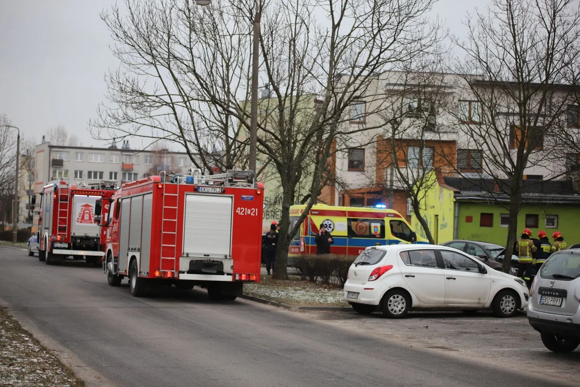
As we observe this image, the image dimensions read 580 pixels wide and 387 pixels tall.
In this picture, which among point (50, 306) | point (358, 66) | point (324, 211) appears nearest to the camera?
point (50, 306)

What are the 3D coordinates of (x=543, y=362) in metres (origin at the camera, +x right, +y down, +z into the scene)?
(3.61, 2.41, 10.20)

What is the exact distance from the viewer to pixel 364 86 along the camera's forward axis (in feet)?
78.0

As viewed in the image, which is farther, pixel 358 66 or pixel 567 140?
pixel 358 66

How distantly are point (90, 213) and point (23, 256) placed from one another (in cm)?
1016

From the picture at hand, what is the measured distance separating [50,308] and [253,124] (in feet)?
25.7

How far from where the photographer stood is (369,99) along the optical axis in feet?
136

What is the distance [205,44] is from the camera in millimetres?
22484

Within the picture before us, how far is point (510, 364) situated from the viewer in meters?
9.94

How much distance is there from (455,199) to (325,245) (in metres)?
13.2

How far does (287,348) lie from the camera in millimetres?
10594

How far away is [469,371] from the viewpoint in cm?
922

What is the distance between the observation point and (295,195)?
5250cm

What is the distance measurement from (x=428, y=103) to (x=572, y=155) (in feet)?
20.5

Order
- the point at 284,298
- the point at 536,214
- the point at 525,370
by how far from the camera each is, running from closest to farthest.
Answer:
1. the point at 525,370
2. the point at 284,298
3. the point at 536,214

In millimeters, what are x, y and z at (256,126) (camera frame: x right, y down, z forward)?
(-932, -1872, 19875)

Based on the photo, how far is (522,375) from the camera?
8984 millimetres

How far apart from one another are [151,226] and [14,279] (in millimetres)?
7239

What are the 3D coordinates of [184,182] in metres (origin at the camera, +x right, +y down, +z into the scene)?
(-2.53, -0.26, 17.16)

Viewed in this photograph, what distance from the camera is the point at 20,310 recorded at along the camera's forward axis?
14133mm

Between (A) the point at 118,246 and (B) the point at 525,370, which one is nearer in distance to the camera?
(B) the point at 525,370

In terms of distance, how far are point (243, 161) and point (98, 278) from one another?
7732 mm

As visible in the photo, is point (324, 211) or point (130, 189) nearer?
point (130, 189)
